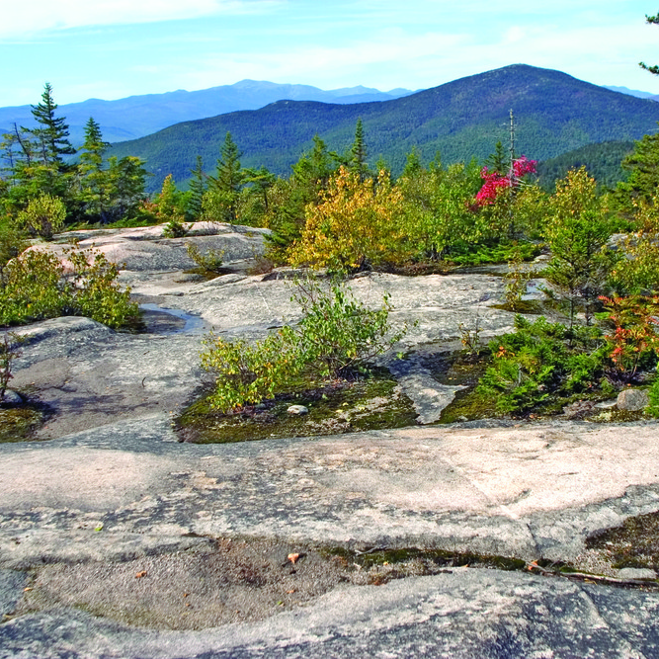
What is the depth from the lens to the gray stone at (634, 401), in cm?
841.4
